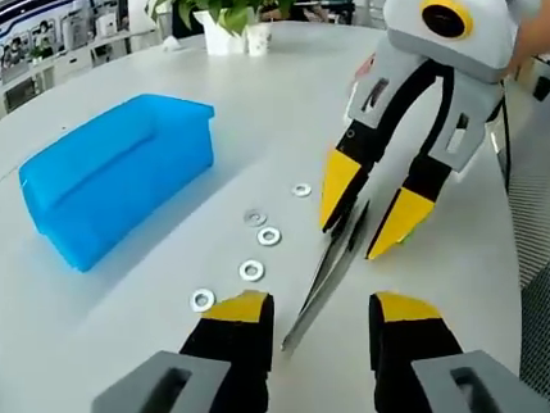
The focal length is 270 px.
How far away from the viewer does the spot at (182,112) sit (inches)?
About 9.1 inches.

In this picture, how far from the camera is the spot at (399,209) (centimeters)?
That's 13.6 centimeters.

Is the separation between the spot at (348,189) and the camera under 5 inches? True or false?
false

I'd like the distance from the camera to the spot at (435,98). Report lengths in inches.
Estimated at 14.8 inches.

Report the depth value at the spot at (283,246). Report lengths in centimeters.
Around 17.2 centimeters.

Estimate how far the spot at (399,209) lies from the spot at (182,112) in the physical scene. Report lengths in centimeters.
About 20.1 centimeters apart.

